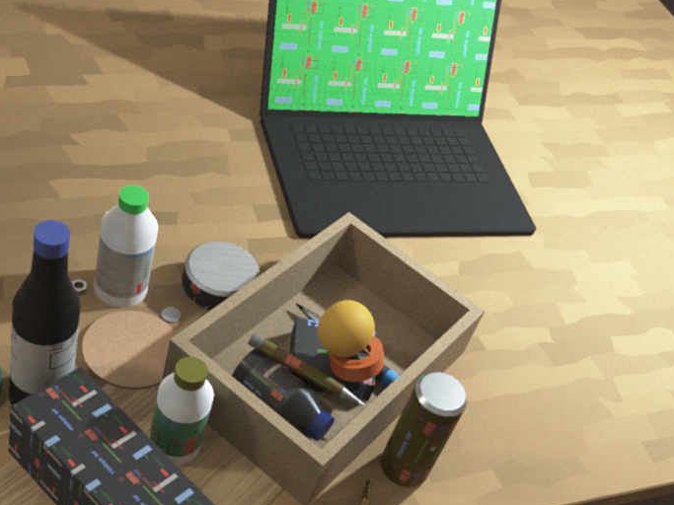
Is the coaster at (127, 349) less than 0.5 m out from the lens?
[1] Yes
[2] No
2
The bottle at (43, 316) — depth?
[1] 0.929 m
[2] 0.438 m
1
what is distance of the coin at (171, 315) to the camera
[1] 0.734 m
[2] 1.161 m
2
